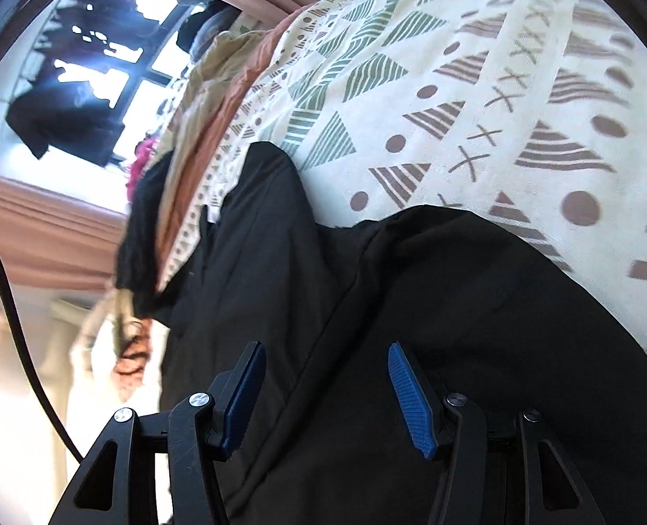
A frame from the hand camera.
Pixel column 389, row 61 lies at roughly 196 mm from the camera.
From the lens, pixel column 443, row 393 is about 76 mm away.
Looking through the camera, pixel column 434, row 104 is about 149 mm away.
